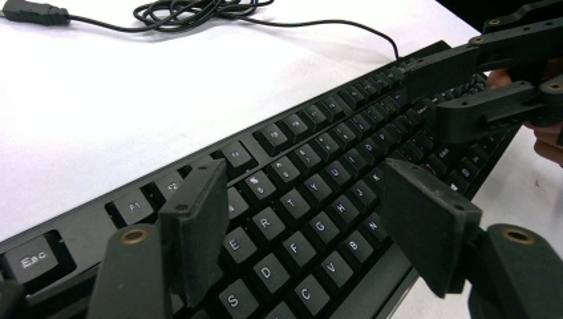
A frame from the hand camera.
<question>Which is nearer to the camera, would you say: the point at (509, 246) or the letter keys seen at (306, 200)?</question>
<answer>The point at (509, 246).</answer>
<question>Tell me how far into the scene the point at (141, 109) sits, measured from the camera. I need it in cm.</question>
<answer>18.4 centimeters.</answer>
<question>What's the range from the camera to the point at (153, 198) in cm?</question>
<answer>13.7 centimeters.</answer>
